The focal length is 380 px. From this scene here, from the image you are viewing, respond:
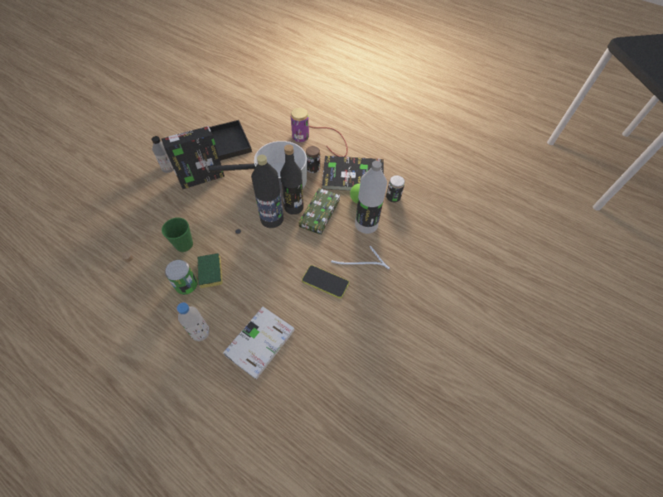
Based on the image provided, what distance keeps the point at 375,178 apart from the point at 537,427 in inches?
33.81

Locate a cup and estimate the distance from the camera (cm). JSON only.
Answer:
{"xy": [176, 231], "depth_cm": 135.3}

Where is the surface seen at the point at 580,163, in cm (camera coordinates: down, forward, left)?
(-36.9, 165.9, -108.1)

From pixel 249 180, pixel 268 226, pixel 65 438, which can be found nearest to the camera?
pixel 65 438

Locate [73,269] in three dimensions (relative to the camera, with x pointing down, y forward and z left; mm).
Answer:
(72, 1309, 884)

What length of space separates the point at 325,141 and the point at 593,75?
1061 mm

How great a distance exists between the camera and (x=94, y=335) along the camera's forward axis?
1.19 m

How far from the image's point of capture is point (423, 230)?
1.44 m

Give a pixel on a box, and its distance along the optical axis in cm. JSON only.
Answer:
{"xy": [193, 156], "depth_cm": 141.9}

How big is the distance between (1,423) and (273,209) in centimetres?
97.9

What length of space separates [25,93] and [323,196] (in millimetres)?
1565

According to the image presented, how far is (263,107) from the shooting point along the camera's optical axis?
5.937 ft

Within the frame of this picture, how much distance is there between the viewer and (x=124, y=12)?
2.25m

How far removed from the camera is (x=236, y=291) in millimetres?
1281

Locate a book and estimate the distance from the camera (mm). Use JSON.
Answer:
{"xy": [258, 342], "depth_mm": 1165}

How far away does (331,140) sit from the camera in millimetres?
1697

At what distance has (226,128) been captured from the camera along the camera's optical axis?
67.55 inches

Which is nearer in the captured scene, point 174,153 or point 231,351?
point 231,351

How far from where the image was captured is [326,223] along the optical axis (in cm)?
143.7
